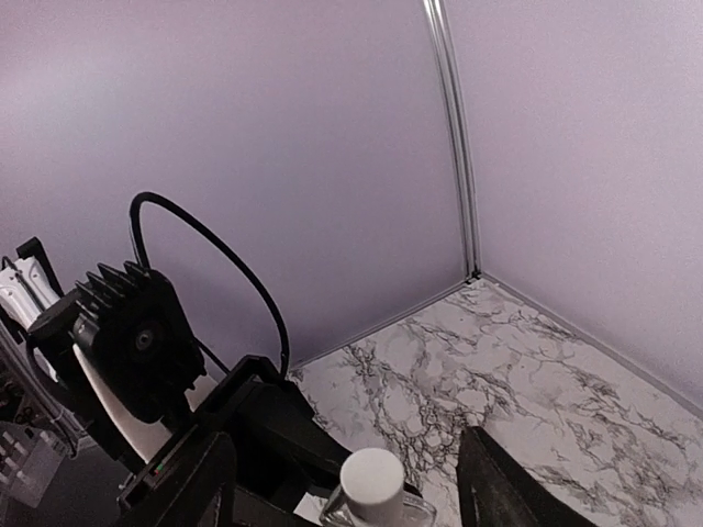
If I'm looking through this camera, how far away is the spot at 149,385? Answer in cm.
The camera is 11.6 centimetres from the spot at 149,385.

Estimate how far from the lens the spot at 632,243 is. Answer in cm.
I'd estimate 47.2 centimetres.

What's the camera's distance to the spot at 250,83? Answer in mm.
Around 585 millimetres.

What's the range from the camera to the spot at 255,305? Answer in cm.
It's 71.3 centimetres away.

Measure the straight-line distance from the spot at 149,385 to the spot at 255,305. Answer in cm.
About 60.7 centimetres.

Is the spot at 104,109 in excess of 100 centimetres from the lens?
no

